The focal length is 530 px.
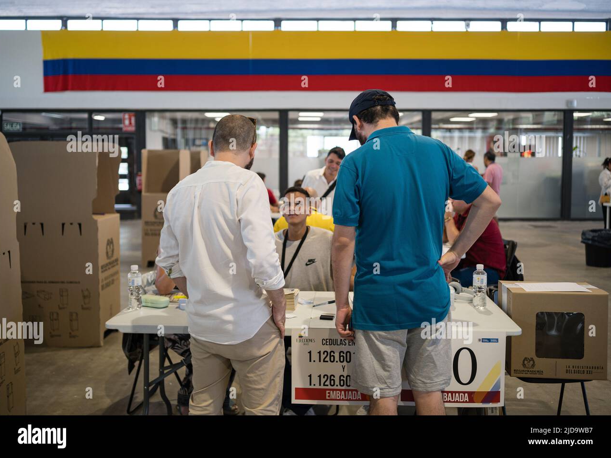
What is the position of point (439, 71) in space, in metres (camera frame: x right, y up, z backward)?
(1.74, 2.05, -6.88)

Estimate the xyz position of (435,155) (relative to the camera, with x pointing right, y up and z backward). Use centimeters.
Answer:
(46, 26, -185)

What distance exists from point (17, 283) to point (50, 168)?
1.56 metres

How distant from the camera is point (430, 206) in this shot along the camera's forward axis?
6.05ft

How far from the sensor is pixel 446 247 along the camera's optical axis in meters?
4.47

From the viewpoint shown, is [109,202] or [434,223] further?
[109,202]

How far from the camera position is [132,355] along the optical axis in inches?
119

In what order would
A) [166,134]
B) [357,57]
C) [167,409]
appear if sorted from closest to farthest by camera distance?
1. [167,409]
2. [357,57]
3. [166,134]

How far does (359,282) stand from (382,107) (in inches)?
25.3

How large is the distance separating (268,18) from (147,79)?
5.39 meters

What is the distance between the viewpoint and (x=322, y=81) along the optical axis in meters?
7.39

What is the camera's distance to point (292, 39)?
6.46 meters

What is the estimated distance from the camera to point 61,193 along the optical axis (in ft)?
13.1

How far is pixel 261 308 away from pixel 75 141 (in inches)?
110

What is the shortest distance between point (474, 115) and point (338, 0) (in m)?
6.41

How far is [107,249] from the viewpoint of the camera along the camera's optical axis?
14.0 ft

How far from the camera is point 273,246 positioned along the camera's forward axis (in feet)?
6.25

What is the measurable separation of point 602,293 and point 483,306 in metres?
0.53

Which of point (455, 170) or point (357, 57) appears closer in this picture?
point (455, 170)

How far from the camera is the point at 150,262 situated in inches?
288

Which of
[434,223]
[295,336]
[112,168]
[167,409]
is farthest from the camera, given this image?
[112,168]

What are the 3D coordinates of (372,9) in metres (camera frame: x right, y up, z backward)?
(0.83, 2.74, -6.58)

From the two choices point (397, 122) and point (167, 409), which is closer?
point (397, 122)
